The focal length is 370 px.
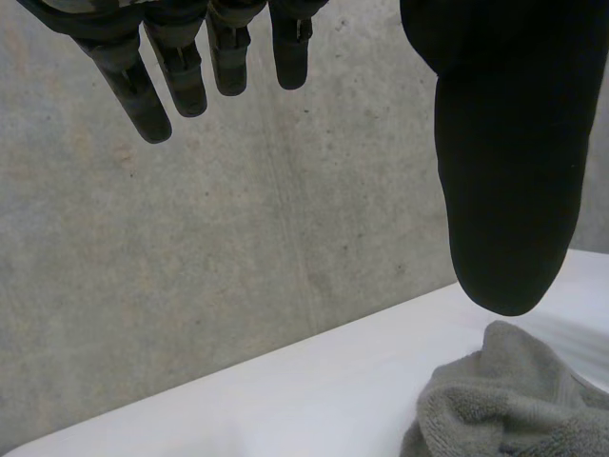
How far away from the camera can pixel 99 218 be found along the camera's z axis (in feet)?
1.951

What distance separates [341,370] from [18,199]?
568mm

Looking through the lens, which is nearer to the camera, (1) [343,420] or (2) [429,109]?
(1) [343,420]

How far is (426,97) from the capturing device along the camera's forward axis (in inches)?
30.47

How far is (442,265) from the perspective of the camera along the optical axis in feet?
2.728

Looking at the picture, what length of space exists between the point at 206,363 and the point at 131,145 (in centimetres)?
39.9

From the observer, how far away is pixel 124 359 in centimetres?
63.0

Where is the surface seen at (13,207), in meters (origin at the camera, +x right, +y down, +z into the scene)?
(-0.437, -0.037, 0.555)

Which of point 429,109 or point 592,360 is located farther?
point 429,109

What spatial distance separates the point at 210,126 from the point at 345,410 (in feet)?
1.642

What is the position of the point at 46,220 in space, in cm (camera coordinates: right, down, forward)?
(-40.0, -1.7, 57.1)

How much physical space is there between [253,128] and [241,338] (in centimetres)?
38.5

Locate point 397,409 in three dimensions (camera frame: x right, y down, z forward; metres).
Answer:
(0.125, 0.244, 0.507)

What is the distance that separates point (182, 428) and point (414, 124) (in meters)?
0.695

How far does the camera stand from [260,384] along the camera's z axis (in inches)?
24.62

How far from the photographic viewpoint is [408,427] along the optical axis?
473 millimetres

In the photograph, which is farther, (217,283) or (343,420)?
(217,283)

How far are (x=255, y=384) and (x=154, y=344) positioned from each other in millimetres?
188

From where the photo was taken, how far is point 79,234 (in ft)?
1.928

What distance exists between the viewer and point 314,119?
2.289 feet

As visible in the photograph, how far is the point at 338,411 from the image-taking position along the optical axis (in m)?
0.536
